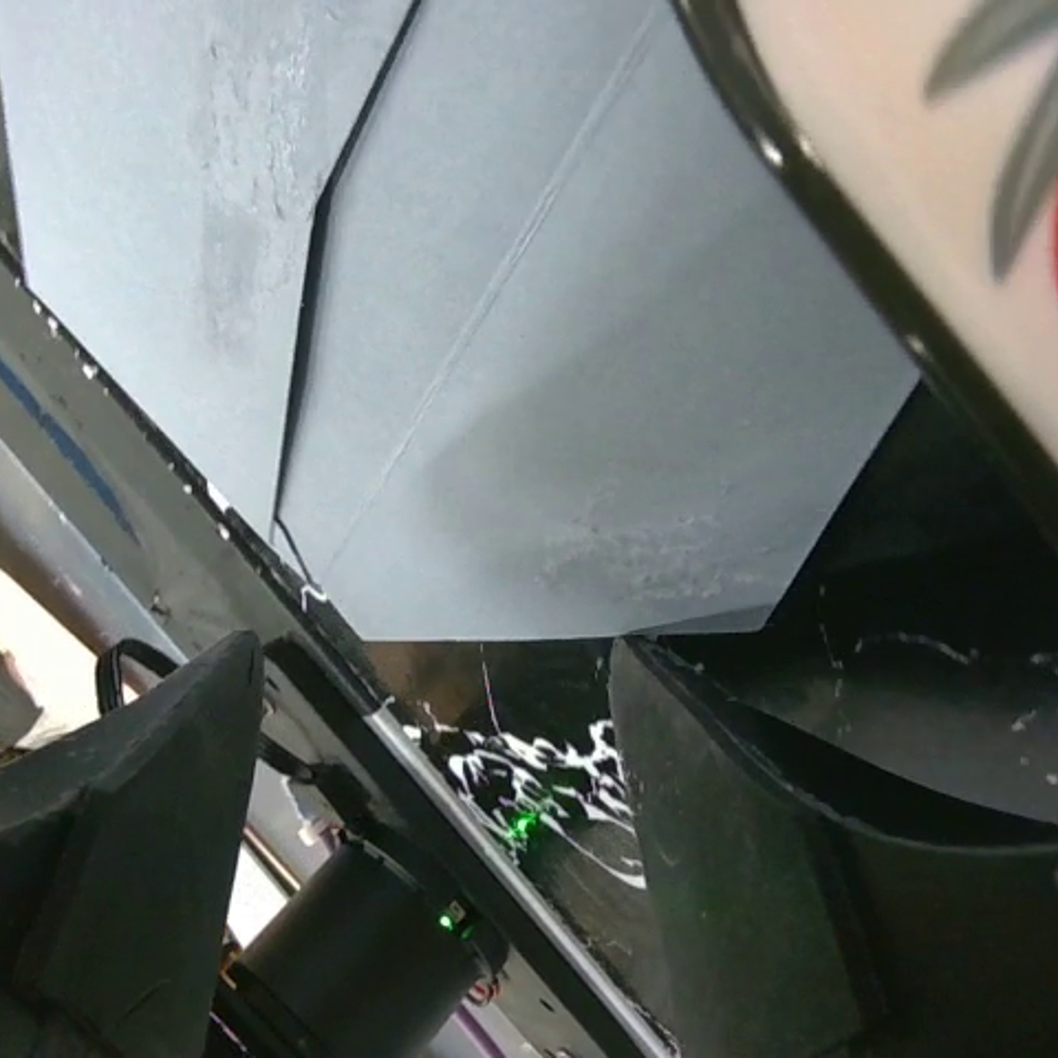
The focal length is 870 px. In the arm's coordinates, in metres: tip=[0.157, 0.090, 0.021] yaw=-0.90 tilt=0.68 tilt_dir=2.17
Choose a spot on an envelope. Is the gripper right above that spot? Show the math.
Envelope: at (505, 331)
Going straight down, the gripper lands at: (510, 576)
Gap right in the picture ≈ -0.003 m
Gap up in the picture ≈ 0.052 m
Picture right, in the arm's axes = (cos(yaw), sin(yaw)) = (cos(-0.90), sin(-0.90)) = (0.622, -0.783)
Picture up, in the arm's axes = (-sin(yaw), cos(yaw)) = (0.783, 0.622)
Move = gap right * picture right + gap up * picture up = -0.003 * (0.622, -0.783) + 0.052 * (0.783, 0.622) = (0.039, 0.035) m
Goal = tip + move = (0.157, 0.090) + (0.039, 0.035) = (0.196, 0.125) m
Distance to move = sqrt(0.039^2 + 0.035^2) = 0.052 m
Lined up (within 0.02 m)? 0.052 >= 0.02, so no
